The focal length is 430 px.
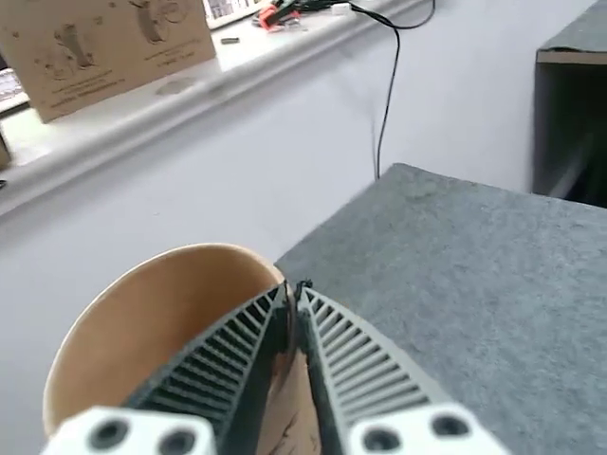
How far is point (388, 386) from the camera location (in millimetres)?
89

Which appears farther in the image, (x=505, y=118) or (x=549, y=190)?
(x=549, y=190)

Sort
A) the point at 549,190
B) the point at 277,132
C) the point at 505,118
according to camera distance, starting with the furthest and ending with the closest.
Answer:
the point at 549,190
the point at 505,118
the point at 277,132

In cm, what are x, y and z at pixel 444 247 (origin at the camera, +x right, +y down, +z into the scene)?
(17.4, 2.6, 53.4)

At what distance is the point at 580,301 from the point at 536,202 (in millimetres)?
175

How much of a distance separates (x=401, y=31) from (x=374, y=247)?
12.51 inches

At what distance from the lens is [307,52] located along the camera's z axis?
19.55 inches

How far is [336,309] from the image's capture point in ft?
0.38

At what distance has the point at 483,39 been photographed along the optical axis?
78.4 cm

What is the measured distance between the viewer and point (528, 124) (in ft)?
3.50

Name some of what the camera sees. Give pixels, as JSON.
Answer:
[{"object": "tan paper cup", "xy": [152, 321]}]

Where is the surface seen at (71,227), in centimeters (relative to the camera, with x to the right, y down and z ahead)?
(-20.8, 0.0, 38.3)

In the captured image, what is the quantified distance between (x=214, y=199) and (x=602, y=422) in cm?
41.2

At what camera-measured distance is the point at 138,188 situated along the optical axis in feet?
1.36

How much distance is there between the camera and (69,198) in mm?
373

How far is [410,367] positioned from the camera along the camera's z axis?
3.64 inches

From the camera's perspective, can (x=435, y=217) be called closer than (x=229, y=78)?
No

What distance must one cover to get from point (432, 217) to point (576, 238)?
0.17 m
